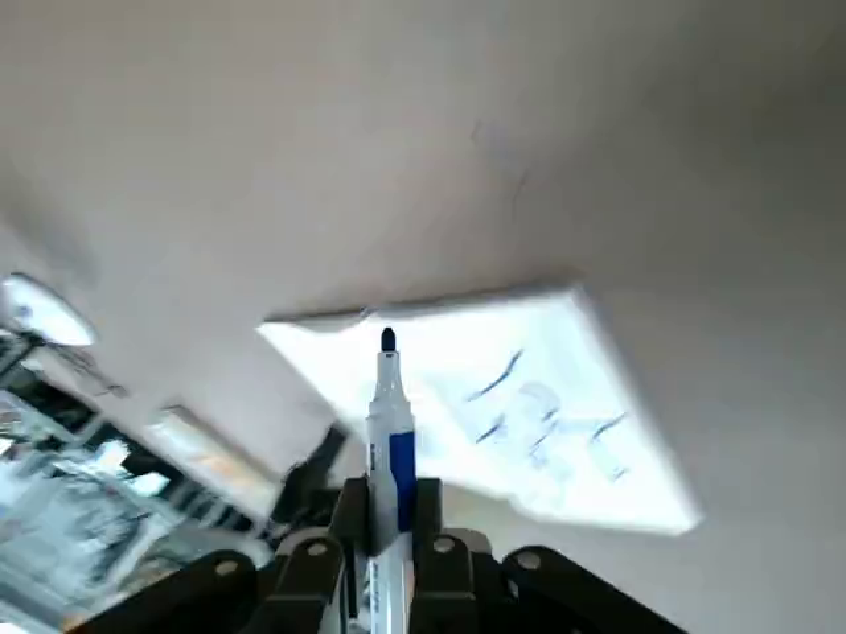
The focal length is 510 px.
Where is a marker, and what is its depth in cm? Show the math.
Location: (391, 476)
Edge pixels: (369, 480), (415, 480)
Span in the image = 415 - 369 = 46 px
Actual span ≈ 1.3 cm
Distance from the camera = focal length * actual span / span in the image = 510 * 1.3 / 46 = 14.4 cm
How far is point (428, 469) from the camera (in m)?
0.490
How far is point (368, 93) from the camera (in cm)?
21.0
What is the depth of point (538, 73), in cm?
17.2
